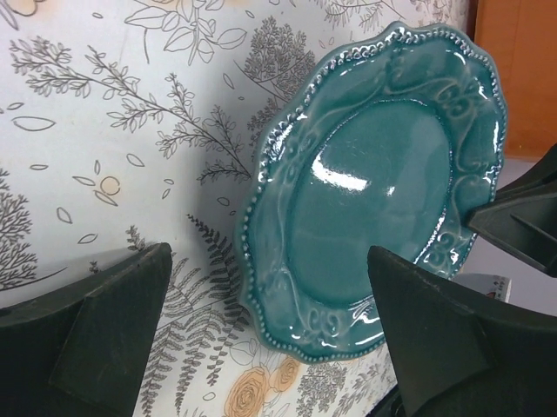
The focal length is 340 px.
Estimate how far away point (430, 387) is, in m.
0.091
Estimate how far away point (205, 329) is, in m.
0.179
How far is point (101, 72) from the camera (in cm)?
12.2
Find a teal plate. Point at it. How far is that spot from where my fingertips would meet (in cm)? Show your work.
Where the fingertips would meet: at (268, 252), depth: about 14.9 cm
Teal plate: at (384, 151), depth: about 19.4 cm
Forward = object depth - fingertip depth = 19.4 - 14.9 = 4.5 cm
Right of the fingertips: about 6.6 cm
Down from the fingertips: about -5.2 cm
Distance = sqrt(forward^2 + right^2 + down^2) = sqrt(4.5^2 + 6.6^2 + (-5.2)^2) = 9.5 cm
